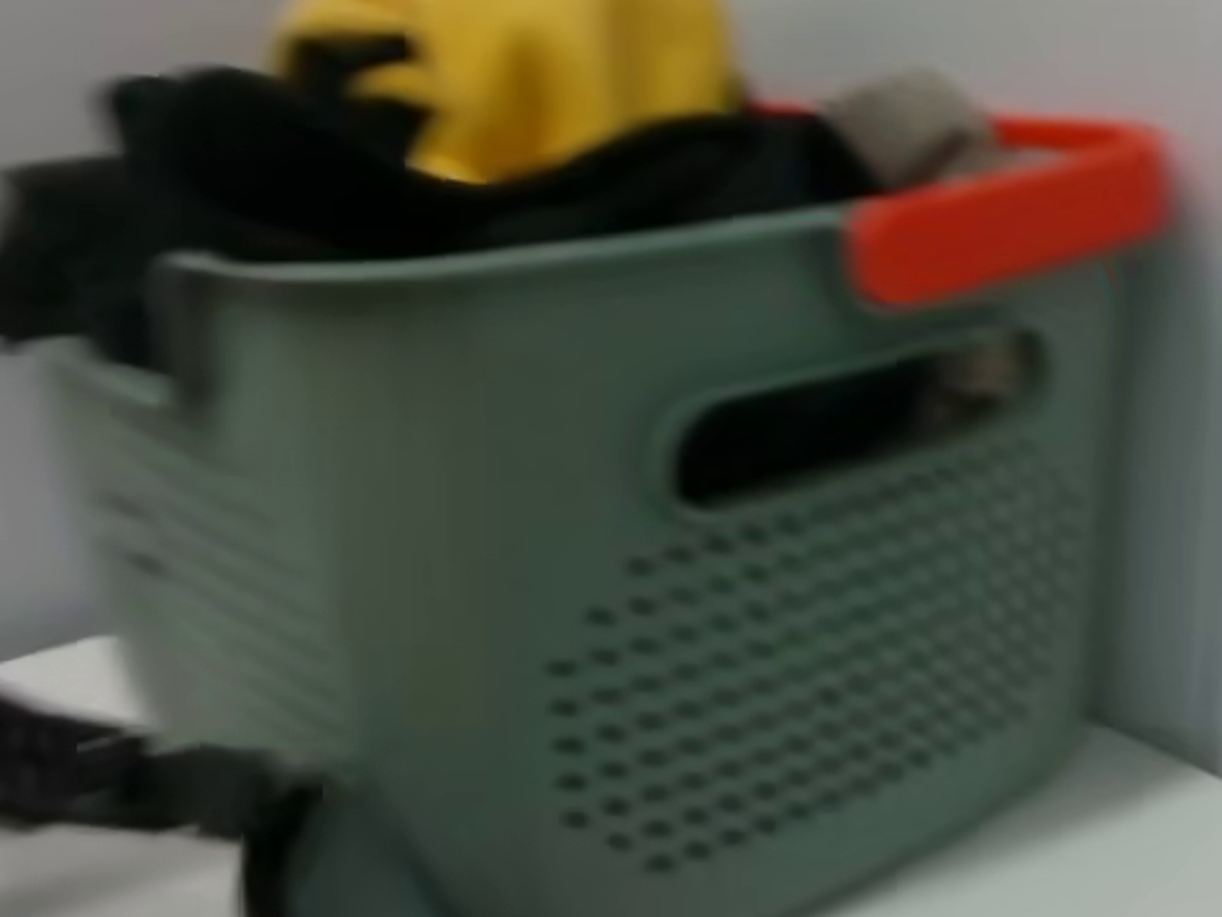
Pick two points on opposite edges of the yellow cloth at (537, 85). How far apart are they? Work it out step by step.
Actual size ≈ 12.1 cm
Endpoints: (354, 85), (733, 85)
Size in pixels = 733 − 354 = 379 px
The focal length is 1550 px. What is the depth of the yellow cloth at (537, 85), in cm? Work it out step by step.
Depth = focal length × actual size ÷ size in pixels = 1550 × 12.1 ÷ 379 = 49.5 cm
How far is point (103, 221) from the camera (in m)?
0.469
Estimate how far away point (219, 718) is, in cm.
45.4
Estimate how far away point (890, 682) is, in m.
0.446
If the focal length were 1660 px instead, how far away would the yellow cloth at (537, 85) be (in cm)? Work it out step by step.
Depth = focal length × actual size ÷ size in pixels = 1660 × 12.1 ÷ 379 = 53.0 cm
